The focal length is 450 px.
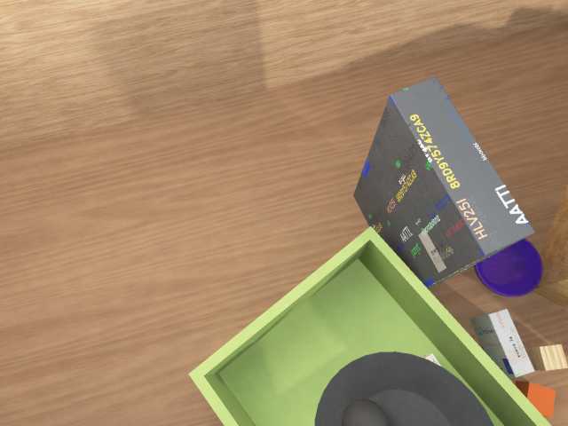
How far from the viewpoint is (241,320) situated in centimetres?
69.1

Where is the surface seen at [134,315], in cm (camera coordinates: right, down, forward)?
(-23.0, 15.8, 69.6)

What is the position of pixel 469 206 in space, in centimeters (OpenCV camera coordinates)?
(17.5, -0.6, 42.6)

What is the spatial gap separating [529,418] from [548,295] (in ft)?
0.701

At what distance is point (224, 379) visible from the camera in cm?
66.2

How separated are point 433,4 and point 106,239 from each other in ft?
2.112

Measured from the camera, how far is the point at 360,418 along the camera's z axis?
0.537m

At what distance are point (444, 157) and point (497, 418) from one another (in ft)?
1.386

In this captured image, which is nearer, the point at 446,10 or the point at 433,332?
the point at 433,332

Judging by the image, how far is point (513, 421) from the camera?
590 millimetres

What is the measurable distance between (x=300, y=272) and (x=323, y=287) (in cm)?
4.3

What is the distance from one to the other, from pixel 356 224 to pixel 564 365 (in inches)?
13.87

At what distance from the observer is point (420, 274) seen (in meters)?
0.596

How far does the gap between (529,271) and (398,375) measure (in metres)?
0.283

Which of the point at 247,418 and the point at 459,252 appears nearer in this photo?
the point at 459,252

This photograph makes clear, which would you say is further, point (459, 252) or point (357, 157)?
point (357, 157)

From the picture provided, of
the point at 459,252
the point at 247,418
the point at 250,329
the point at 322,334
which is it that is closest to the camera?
the point at 459,252

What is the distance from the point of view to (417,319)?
2.160ft

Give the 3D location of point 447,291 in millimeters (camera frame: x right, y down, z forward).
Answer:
(253, 121, 698)

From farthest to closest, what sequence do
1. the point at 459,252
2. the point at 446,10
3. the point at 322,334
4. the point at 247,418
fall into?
the point at 446,10 → the point at 322,334 → the point at 247,418 → the point at 459,252

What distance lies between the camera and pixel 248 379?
66.1 cm

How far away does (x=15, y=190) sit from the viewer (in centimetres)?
76.5

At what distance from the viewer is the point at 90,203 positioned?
75.5cm
